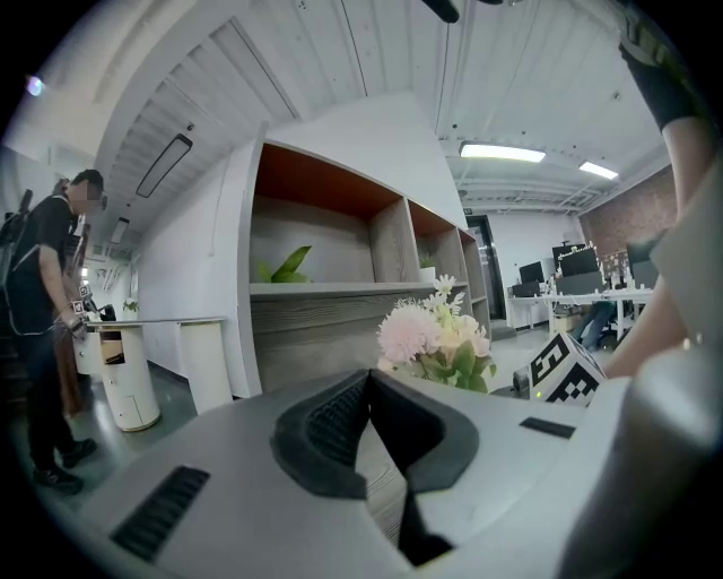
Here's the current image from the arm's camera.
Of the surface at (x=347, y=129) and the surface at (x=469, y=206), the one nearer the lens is the surface at (x=347, y=129).
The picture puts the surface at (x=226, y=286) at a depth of 1.131 m.
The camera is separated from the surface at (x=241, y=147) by 1.324 m.
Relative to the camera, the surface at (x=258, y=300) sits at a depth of 0.221 m.
